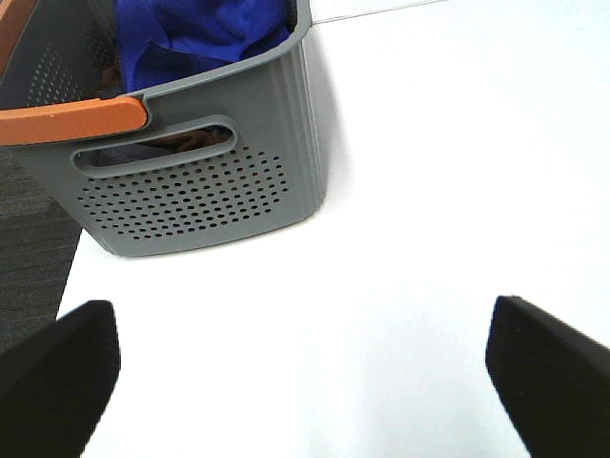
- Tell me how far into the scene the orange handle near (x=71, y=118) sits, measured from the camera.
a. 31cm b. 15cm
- a. 31cm
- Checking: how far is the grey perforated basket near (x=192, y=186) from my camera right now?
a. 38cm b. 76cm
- a. 38cm
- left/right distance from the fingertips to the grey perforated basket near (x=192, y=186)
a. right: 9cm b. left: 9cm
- b. left: 9cm
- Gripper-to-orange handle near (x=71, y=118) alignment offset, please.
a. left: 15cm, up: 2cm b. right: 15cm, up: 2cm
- a. left: 15cm, up: 2cm
